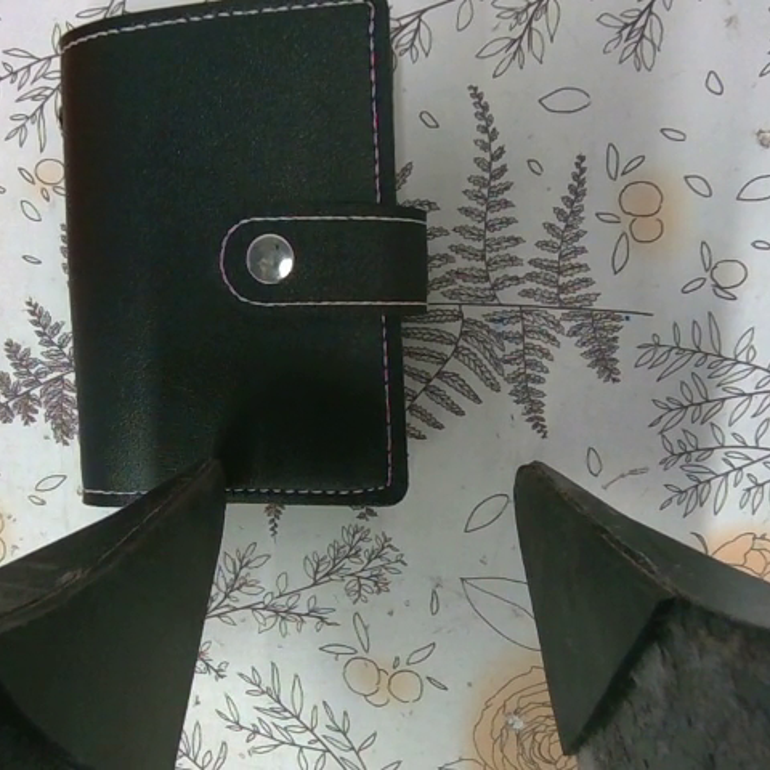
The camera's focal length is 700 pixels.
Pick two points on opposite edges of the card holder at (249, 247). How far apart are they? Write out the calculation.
Physical size: about 7.9 cm
Edges: (70, 262), (426, 248)
Apparent size = sqrt((426 - 70)^2 + (262 - 248)^2) = 356 px
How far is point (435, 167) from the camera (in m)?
0.154
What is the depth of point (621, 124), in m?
0.147
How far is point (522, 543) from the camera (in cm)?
14.4
